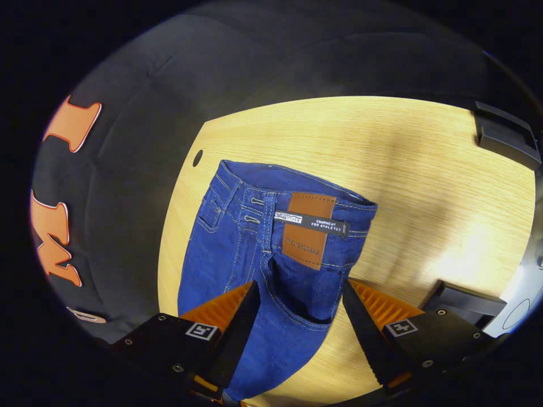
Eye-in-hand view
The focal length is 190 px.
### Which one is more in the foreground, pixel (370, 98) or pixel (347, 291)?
pixel (347, 291)

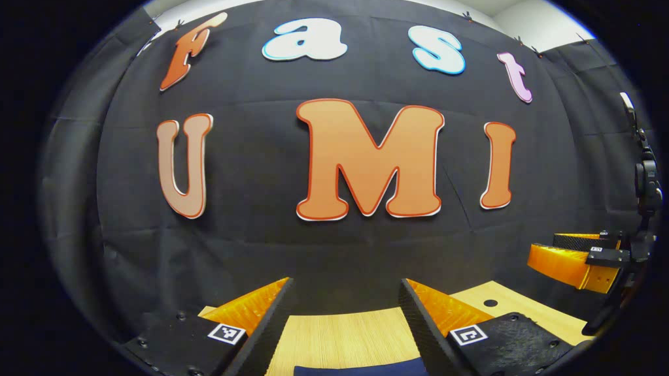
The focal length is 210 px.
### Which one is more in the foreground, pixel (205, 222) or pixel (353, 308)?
pixel (205, 222)

